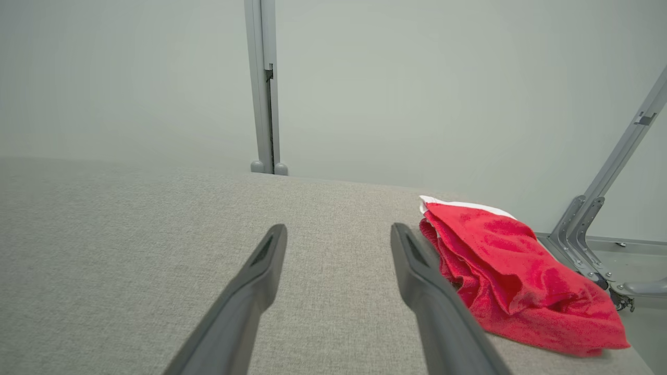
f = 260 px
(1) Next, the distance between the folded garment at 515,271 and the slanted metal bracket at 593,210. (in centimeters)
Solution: 93 cm.
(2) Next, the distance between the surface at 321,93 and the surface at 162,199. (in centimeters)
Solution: 48 cm.
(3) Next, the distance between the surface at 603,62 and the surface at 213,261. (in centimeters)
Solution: 94 cm.
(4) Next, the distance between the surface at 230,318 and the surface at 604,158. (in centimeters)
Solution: 106 cm.
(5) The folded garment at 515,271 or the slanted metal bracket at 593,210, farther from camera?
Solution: The slanted metal bracket.
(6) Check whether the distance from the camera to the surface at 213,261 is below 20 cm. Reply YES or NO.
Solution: NO.
